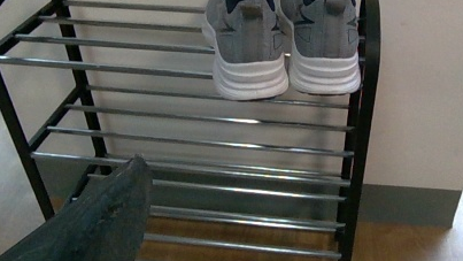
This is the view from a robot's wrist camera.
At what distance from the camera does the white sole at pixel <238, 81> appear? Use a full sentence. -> From the lens, the white sole at pixel <238, 81> is about 49.9 cm away.
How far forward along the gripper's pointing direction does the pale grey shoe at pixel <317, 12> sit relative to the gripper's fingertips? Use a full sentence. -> Moving straight along its axis, the tool tip reaches the level of the pale grey shoe at pixel <317, 12> after 36.1 cm.
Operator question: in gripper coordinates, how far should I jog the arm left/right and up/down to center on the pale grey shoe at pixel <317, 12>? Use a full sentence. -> It's 1.8 cm right and 10.8 cm down in the gripper's frame.
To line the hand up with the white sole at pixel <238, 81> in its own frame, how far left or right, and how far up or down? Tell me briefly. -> Move the gripper 6.7 cm left and 18.4 cm down.
